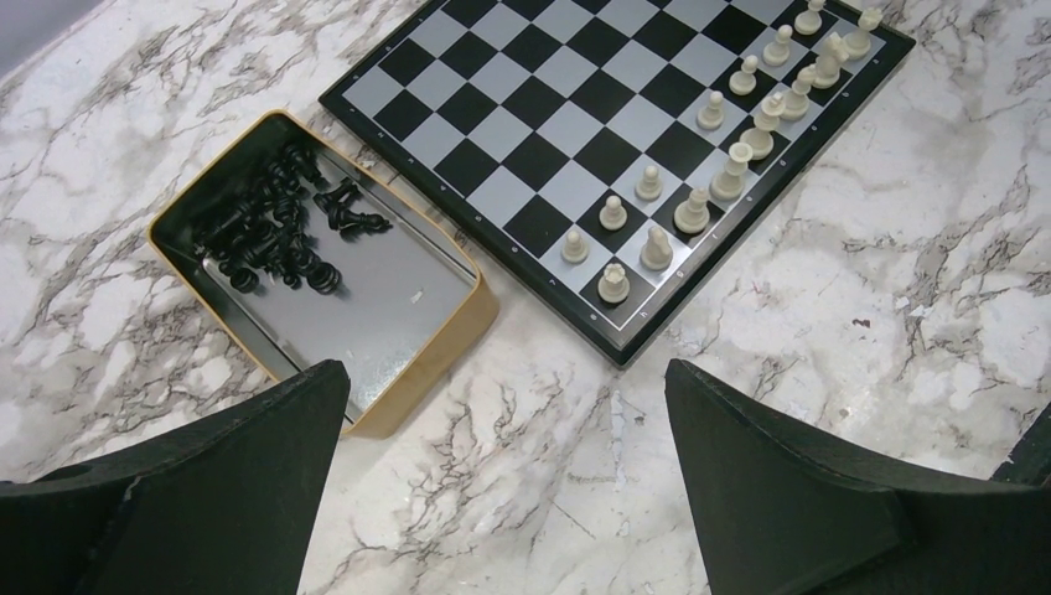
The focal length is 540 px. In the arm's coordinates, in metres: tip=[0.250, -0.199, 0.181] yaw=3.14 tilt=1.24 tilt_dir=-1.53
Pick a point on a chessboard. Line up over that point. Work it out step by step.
Chessboard: pixel (519, 99)
Spot straight below the gripper: (553, 441)
Error right in the image ≈ -0.015 m
Error up in the image ≈ 0.218 m
Image right, in the arm's axes = (cos(yaw), sin(yaw)) = (cos(3.14), sin(3.14)) = (-1.000, 0.002)
Image up, in the arm's axes = (-sin(yaw), cos(yaw)) = (-0.002, -1.000)
Move = error right * image right + error up * image up = -0.015 * (-1.000, 0.002) + 0.218 * (-0.002, -1.000) = (0.015, -0.218) m
New position = tip + move = (0.250, -0.199) + (0.015, -0.218) = (0.265, -0.417) m
Length of the move = sqrt(0.015^2 + (-0.218)^2) = 0.219 m
Already lined up (within 0.02 m)? 0.219 >= 0.02, so no
